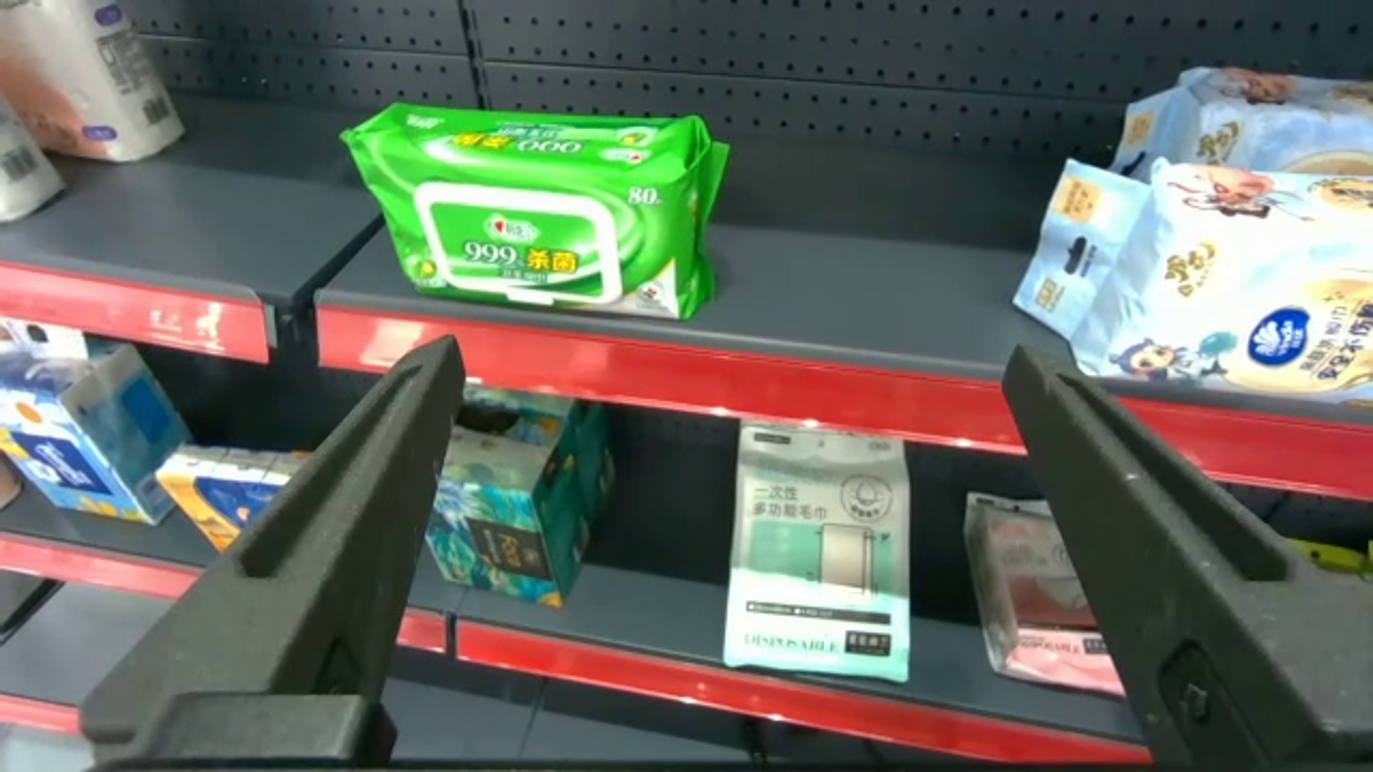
Q: right or left: to end up in the horizontal centre of the frame, which way does the teal box at pixel (x=93, y=429) move?
(A) left
(B) right
A: (B)
Q: Is the measured width of the green wipes pack above 6.7 cm?
(A) Yes
(B) No
A: (A)
Q: which direction does the green wipes pack need to be dragged to reach the teal box at pixel (x=93, y=429), right or left?
(A) left
(B) right
A: (A)
Q: The teal box at pixel (x=93, y=429) doesn't move. Which direction in the frame, up or down, does the green wipes pack have to travel to reach it?
(A) up
(B) down
A: (B)
Q: Is the teal box at pixel (x=93, y=429) farther from the camera than the green wipes pack? Choose farther if so, closer if not.
(A) farther
(B) closer
A: (A)
